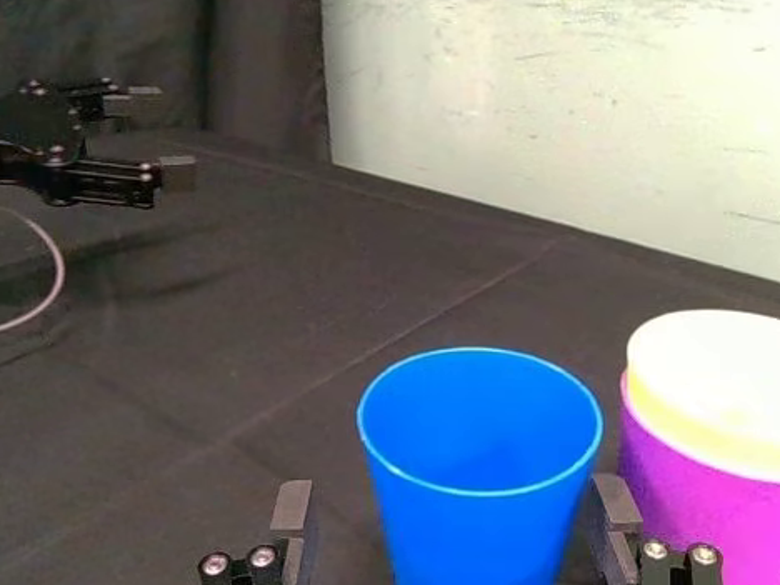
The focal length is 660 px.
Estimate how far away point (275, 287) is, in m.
0.426
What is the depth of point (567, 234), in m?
0.498
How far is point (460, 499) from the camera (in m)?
0.146
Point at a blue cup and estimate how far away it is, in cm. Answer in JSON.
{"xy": [482, 479], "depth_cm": 21.9}
